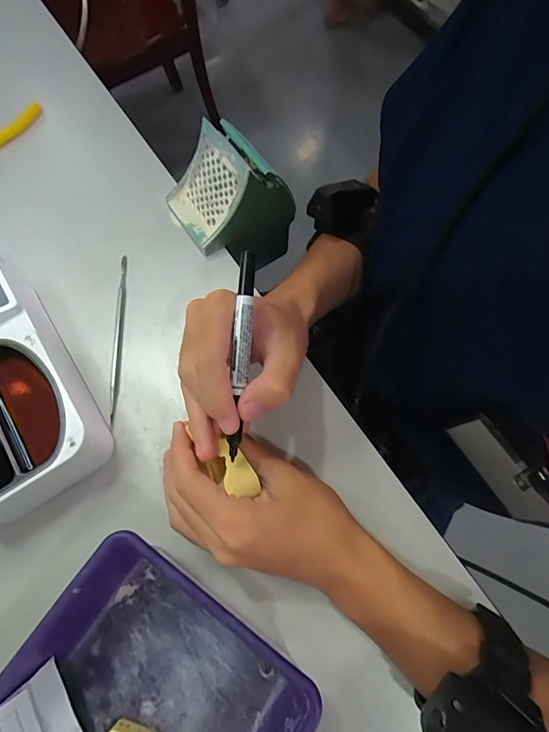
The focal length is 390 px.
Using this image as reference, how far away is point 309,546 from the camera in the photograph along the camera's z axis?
239mm

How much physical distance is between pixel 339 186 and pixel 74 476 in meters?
0.35

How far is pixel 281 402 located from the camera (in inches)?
9.33

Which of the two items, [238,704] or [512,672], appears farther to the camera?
[238,704]

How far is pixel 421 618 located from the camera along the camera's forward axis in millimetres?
228

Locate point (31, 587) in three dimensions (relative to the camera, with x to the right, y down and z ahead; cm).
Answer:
(-18.0, 16.4, 28.8)

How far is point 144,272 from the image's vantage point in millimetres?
382

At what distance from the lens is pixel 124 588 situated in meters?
0.28

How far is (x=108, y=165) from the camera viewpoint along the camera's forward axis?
0.64 meters

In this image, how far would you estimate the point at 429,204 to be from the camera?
0.31 m

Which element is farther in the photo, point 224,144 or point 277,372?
point 224,144

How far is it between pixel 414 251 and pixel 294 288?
0.373 ft

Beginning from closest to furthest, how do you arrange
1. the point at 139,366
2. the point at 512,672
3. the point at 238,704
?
1. the point at 512,672
2. the point at 238,704
3. the point at 139,366

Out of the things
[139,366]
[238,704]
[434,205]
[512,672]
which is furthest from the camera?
[139,366]

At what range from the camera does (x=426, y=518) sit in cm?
30.6

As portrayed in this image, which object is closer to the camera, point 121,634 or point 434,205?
point 121,634

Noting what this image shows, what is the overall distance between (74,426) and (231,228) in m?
0.22

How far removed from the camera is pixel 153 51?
54.85 inches

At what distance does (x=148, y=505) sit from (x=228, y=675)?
0.420 ft

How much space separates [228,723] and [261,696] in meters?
0.03

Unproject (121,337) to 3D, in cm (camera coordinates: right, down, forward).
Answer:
(-14.0, -2.6, 35.5)

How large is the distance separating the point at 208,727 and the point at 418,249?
0.39 meters

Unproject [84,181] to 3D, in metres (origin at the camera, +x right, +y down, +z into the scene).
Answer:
(-0.293, -0.284, 0.600)
